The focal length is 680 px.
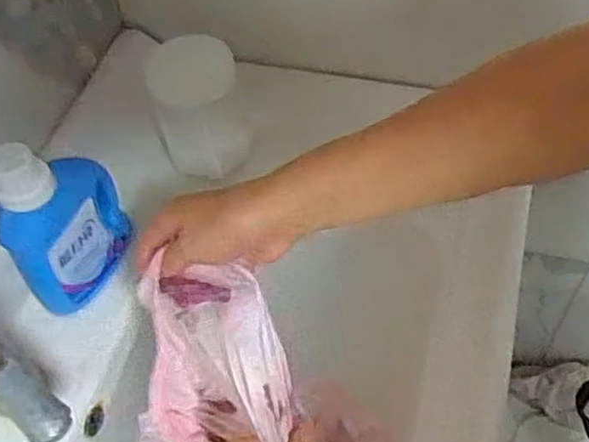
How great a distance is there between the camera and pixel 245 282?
468 mm

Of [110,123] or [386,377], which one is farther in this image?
[110,123]

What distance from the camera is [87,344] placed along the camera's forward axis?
64.0 centimetres

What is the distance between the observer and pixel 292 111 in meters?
0.77

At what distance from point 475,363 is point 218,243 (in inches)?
11.47

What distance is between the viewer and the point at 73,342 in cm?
64.0

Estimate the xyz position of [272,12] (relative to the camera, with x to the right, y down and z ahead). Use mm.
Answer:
(-24, -226, 731)

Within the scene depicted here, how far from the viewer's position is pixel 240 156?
744mm

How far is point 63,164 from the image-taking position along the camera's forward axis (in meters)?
0.59

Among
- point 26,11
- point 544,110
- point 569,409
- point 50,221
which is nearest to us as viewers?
point 544,110

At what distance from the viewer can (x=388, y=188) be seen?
42.4 cm

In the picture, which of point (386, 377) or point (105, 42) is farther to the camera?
point (105, 42)

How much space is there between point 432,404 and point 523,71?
1.125 ft

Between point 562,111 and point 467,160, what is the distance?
2.37 inches

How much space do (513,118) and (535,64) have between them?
0.108 feet

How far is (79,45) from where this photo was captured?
0.71 m

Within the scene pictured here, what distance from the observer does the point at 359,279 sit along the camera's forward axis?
755mm

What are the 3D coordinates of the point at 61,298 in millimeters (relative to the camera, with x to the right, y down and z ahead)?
(-215, 72, 632)

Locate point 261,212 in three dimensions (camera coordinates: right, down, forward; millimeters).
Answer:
(-21, -6, 426)

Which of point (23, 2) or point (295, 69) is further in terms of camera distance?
point (295, 69)

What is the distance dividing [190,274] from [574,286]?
0.71 meters

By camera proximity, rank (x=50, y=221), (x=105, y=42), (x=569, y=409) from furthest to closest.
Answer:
1. (x=569, y=409)
2. (x=105, y=42)
3. (x=50, y=221)

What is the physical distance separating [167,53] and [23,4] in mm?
135
